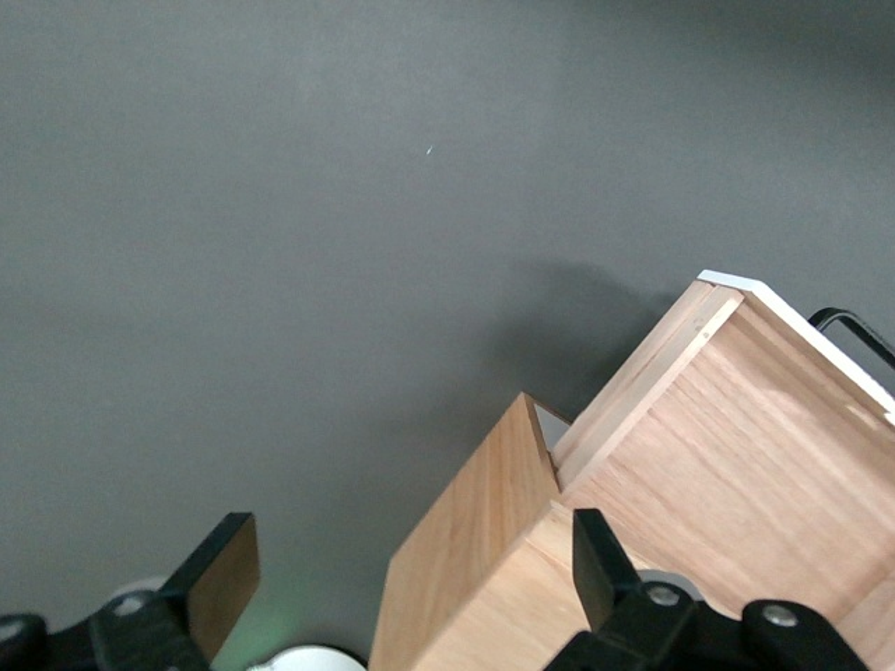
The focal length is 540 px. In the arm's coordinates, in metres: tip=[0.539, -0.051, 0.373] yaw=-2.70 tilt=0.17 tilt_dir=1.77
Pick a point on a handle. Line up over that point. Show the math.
Handle: pixel (828, 315)
Spot straight below the gripper: (456, 306)
Error right in the image ≈ 0.278 m
Error up in the image ≈ 0.015 m
Image right, in the arm's axes = (cos(yaw), sin(yaw)) = (cos(-2.70), sin(-2.70)) = (-0.904, -0.427)
Image up, in the arm's axes = (-sin(yaw), cos(yaw)) = (0.427, -0.904)
Move = error right × image right + error up × image up = 0.278 × (-0.904, -0.427) + 0.015 × (0.427, -0.904) = (-0.245, -0.132) m
Goal = tip + move = (0.539, -0.051) + (-0.245, -0.132) = (0.294, -0.183) m
Distance to move = √((-0.245)² + (-0.132)²) = 0.278 m
Lined up to begin with (within 0.02 m)? 0.278 ≥ 0.02, so no
